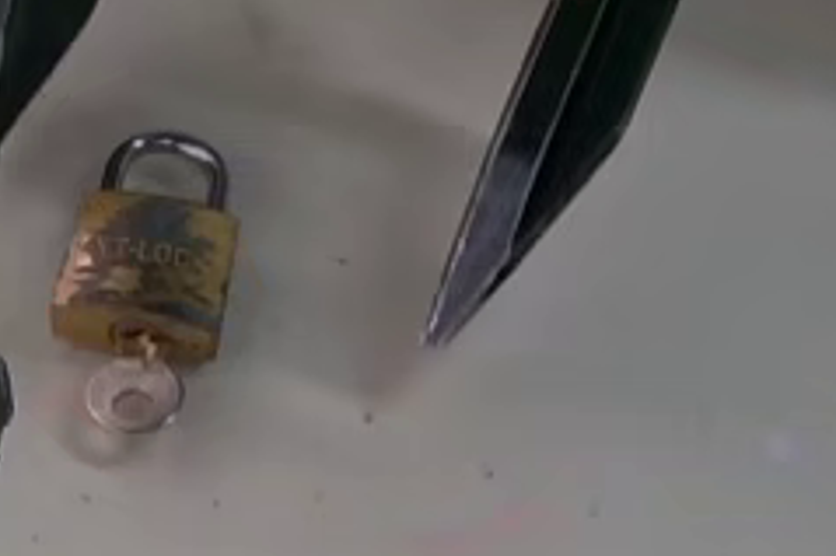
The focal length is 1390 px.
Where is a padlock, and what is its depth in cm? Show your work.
Pixel: (155, 257)
Endpoints: (77, 230), (231, 261)
Span in the image = sqrt((231 - 77)^2 + (261 - 230)^2) = 157 px
True span ≈ 2.2 cm
Distance = focal length * true span / span in the image = 1390 * 2.2 / 157 = 19.5 cm
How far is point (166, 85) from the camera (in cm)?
22.6
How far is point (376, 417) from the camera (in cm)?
18.8
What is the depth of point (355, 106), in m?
0.231
